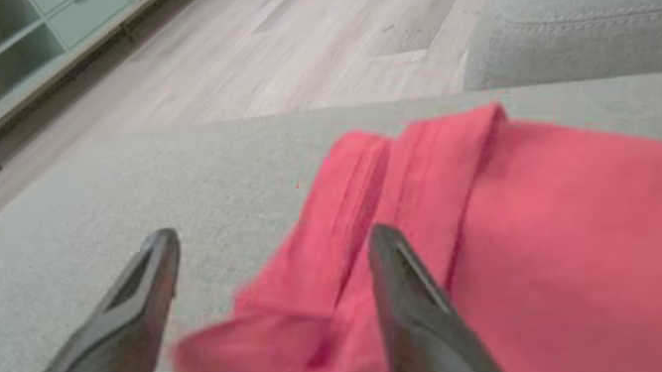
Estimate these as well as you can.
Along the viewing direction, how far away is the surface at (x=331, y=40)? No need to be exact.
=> 137cm
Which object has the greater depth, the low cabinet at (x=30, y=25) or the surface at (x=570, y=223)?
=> the low cabinet at (x=30, y=25)
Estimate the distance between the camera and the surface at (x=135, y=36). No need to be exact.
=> 238cm
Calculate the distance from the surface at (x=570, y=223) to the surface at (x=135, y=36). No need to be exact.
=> 260cm
